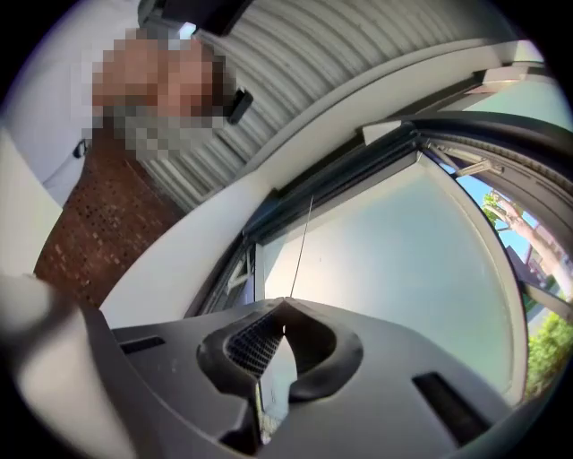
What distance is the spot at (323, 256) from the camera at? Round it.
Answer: about 46 cm
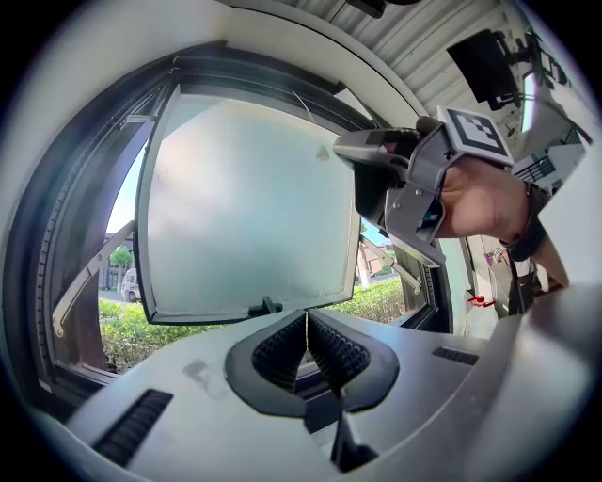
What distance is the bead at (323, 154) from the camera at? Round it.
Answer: about 53 cm
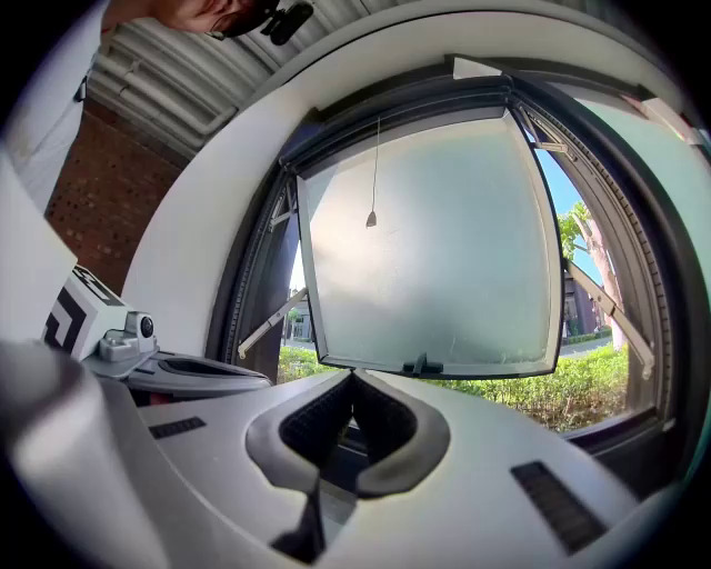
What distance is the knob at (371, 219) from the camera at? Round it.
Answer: about 52 cm
